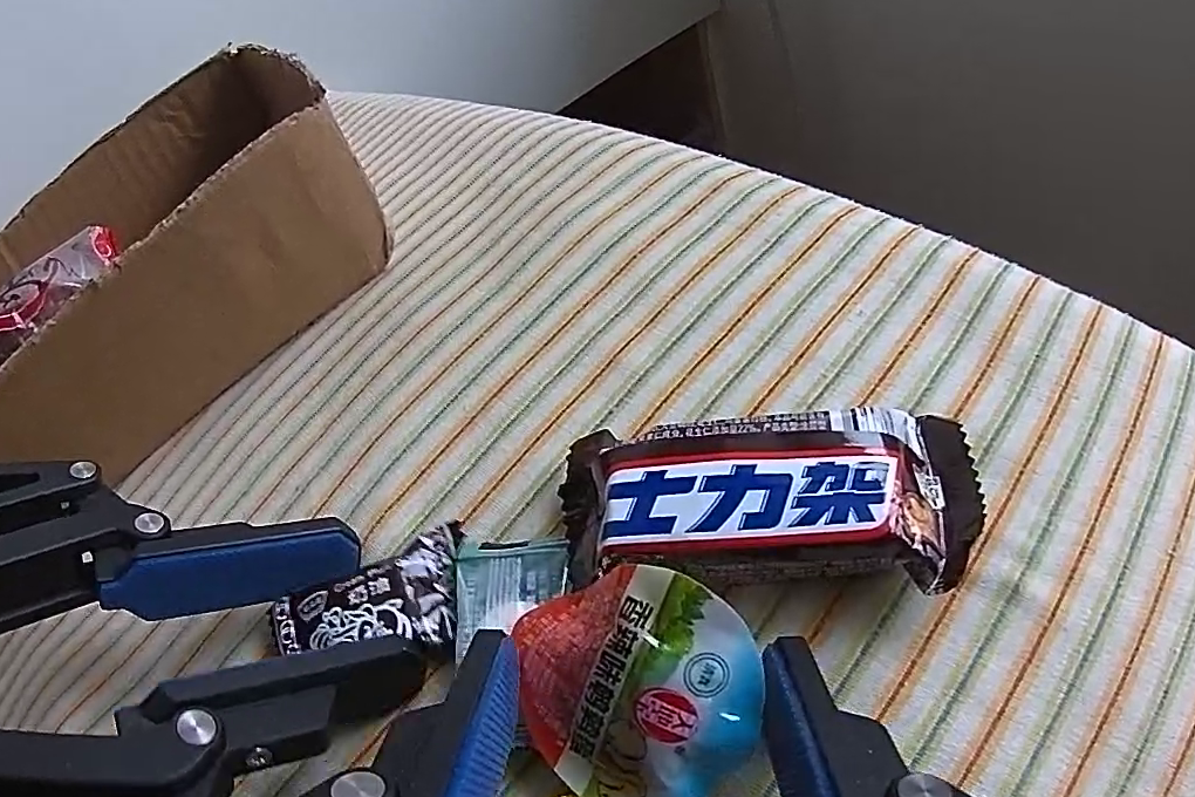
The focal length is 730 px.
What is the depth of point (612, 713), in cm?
10.6
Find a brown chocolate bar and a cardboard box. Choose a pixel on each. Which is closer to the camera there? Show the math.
Brown chocolate bar: pixel (845, 489), depth ≈ 12.1 cm
Cardboard box: pixel (239, 203), depth ≈ 16.5 cm
Compare the depths: 12.1 < 16.5
Closer to the camera: brown chocolate bar
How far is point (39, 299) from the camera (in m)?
0.156
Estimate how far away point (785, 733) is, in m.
0.096
